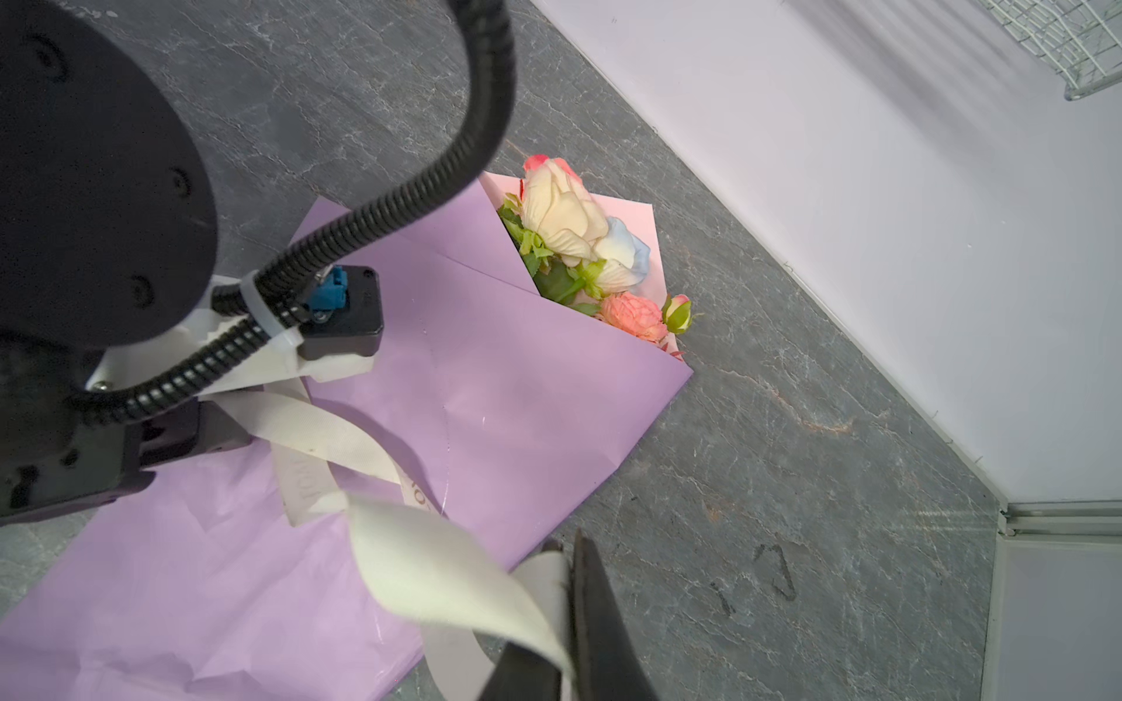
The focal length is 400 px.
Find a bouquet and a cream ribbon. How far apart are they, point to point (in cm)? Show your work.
Bouquet: at (586, 259), depth ≈ 32.1 cm
Cream ribbon: at (457, 602), depth ≈ 6.8 cm
Difference in the image plane ≈ 10.8 cm
Depth difference = 32.1 − 6.8 = 25.3 cm
Straight-line distance = √(difference in the image plane² + depth difference²) = √(10.8² + 25.3²) = 27.5 cm
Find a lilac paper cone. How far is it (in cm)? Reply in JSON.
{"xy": [193, 600], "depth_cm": 19.9}
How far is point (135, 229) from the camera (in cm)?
8.6
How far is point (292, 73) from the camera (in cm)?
35.8
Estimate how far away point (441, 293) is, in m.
0.290
